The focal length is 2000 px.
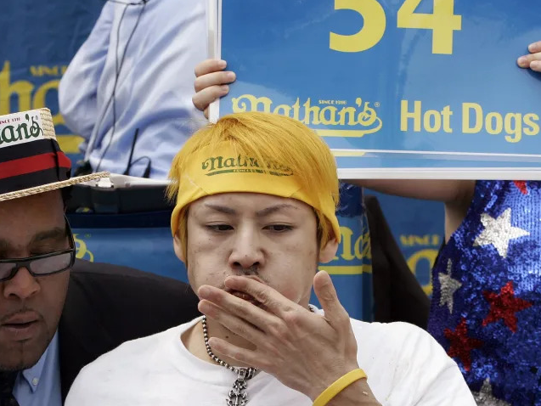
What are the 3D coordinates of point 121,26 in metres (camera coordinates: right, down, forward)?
(-0.56, -0.66, 7.49)

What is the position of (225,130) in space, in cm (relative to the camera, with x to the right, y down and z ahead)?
(-9, -14, 390)

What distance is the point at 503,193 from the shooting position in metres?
5.18

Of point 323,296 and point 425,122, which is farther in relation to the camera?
point 425,122

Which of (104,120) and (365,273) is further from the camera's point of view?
(104,120)

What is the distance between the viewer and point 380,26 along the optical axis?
4.45m

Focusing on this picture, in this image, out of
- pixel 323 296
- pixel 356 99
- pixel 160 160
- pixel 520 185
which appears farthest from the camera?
pixel 160 160

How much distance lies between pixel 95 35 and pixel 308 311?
4.42m

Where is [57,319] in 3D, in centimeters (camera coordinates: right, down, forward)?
(-49, 27, 464)

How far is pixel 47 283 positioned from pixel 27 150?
332 millimetres

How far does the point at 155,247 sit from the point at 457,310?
1.36 metres

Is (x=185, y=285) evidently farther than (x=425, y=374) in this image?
Yes

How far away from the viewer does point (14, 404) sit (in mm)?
4685

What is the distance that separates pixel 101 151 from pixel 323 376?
13.1 feet

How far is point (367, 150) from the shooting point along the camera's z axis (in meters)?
4.37

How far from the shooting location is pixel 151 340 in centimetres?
413

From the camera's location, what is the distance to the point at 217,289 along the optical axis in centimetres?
343

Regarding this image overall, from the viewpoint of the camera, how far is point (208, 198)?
376 centimetres

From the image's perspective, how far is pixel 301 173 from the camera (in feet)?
12.4

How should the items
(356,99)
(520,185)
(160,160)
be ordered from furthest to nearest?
1. (160,160)
2. (520,185)
3. (356,99)

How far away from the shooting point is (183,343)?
405cm

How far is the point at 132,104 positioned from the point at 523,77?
3.02m

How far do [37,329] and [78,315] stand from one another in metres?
0.58
